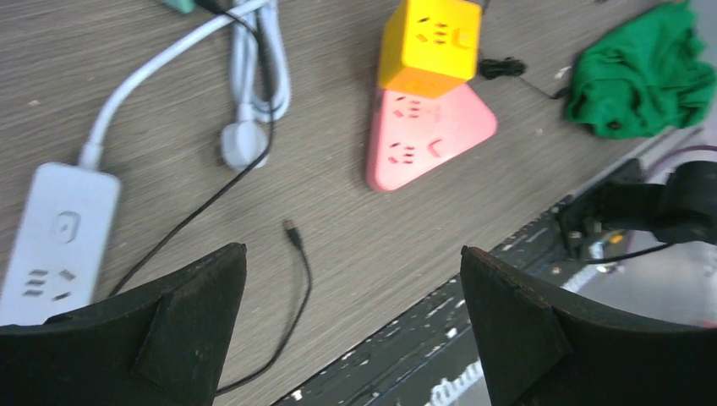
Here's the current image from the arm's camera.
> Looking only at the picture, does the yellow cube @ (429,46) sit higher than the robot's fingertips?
Yes.
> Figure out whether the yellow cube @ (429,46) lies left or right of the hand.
Right.
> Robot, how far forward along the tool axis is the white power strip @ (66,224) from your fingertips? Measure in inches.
2.1 in.
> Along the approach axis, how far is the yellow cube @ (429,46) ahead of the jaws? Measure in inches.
7.0 in.
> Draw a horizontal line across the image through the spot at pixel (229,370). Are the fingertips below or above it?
Above.
